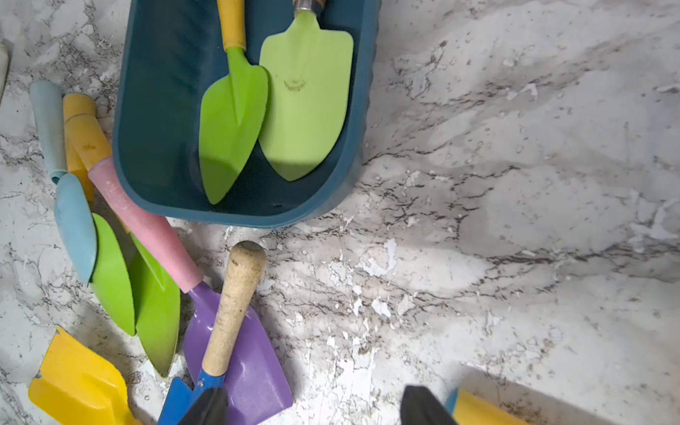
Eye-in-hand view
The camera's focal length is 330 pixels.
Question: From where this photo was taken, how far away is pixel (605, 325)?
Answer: 18.4 cm

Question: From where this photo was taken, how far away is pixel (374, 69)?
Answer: 23.1 cm

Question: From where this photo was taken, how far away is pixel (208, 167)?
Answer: 23.7 cm

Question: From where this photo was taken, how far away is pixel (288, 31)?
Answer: 23.0 cm

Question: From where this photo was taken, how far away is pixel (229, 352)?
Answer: 21.1 cm

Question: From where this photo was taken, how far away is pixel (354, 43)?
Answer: 22.0 cm

